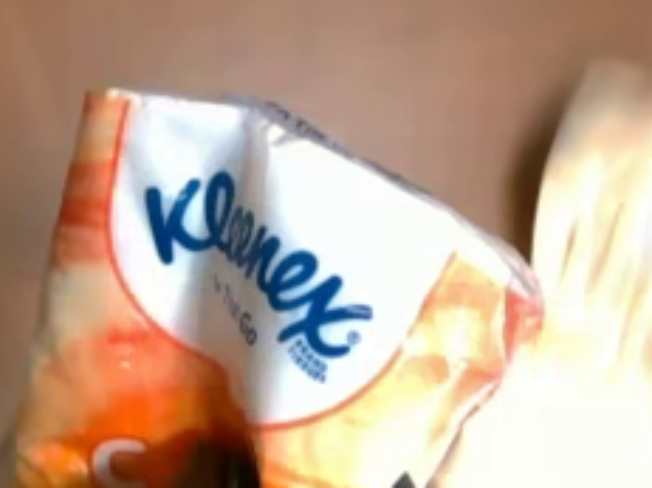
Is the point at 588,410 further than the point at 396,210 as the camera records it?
Yes

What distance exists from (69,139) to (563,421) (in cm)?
23.4

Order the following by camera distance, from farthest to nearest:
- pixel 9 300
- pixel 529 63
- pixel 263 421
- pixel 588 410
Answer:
1. pixel 529 63
2. pixel 588 410
3. pixel 9 300
4. pixel 263 421

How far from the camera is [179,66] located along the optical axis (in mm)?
383

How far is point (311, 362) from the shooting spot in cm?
8.7

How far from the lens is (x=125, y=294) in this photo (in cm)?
10.0

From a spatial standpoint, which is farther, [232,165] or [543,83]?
[543,83]

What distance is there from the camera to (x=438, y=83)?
416 mm

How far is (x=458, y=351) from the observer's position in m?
0.091

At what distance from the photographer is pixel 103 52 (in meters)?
0.375

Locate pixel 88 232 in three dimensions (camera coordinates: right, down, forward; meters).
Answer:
(-0.026, -0.001, 0.101)

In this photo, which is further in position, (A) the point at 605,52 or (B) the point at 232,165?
(A) the point at 605,52

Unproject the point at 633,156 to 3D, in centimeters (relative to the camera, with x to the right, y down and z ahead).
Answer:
(12.9, -3.7, 38.8)

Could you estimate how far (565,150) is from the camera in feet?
1.296

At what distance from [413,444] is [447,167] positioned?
1.098 feet

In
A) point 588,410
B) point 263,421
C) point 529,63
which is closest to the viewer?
point 263,421

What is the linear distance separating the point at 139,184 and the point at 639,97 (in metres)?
0.339

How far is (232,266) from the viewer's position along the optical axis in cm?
9.5

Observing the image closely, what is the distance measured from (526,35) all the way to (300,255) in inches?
14.47

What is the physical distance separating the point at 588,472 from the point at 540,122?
0.512 feet

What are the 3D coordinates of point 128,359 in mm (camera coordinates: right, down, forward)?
(-21, 12, 100)

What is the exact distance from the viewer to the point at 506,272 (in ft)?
0.316
